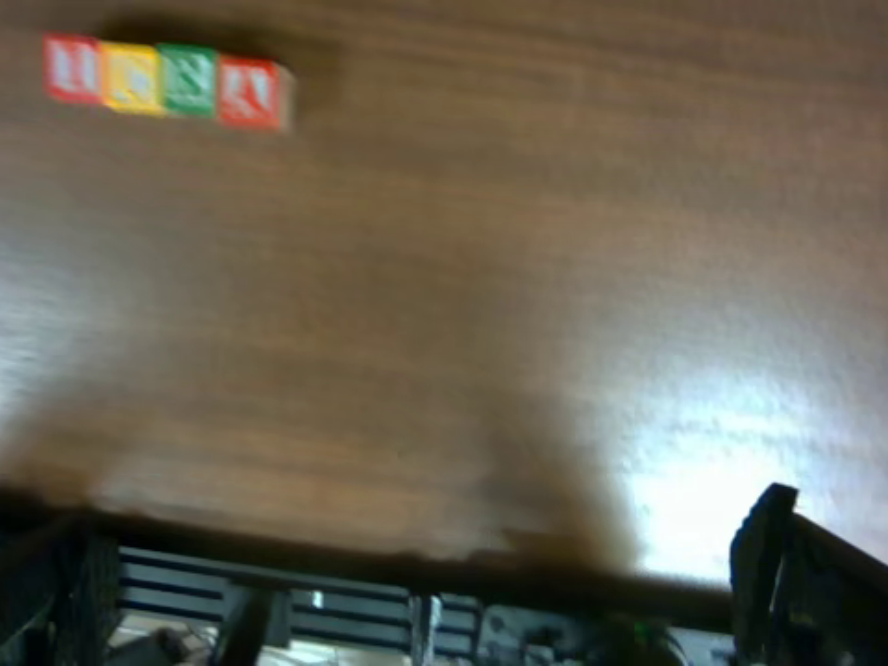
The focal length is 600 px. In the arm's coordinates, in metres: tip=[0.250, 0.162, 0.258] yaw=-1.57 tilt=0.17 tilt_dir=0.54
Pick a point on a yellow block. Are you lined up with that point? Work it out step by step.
Yellow block: pixel (132, 61)
Going straight down, the gripper lands at: (434, 261)
Offset right in the picture ≈ -0.157 m
Offset up in the picture ≈ 0.105 m
Picture right, in the arm's axes = (cos(yaw), sin(yaw)) = (cos(-1.57), sin(-1.57)) = (0.001, -1.000)
Picture up, in the arm's axes = (-sin(yaw), cos(yaw)) = (1.000, 0.001)
Move = offset right × picture right + offset up × picture up = -0.157 × (0.001, -1.000) + 0.105 × (1.000, 0.001) = (0.105, 0.157) m
Target = tip + move = (0.250, 0.162) + (0.105, 0.157) = (0.355, 0.319) m
Length of the move = √(0.105² + 0.157²) = 0.189 m
Lined up (within 0.02 m)? 0.189 ≥ 0.02, so no
